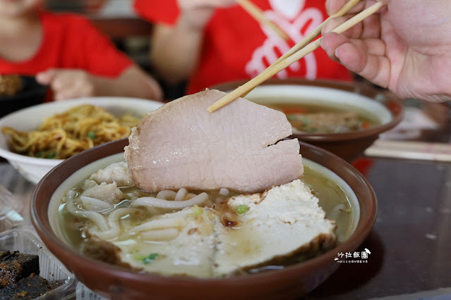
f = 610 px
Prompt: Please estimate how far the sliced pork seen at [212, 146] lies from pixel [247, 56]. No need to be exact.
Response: Approximately 39 centimetres.

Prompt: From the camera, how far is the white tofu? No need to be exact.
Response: Approximately 31 centimetres.

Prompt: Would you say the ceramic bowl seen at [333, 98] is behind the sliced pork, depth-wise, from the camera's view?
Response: Yes.

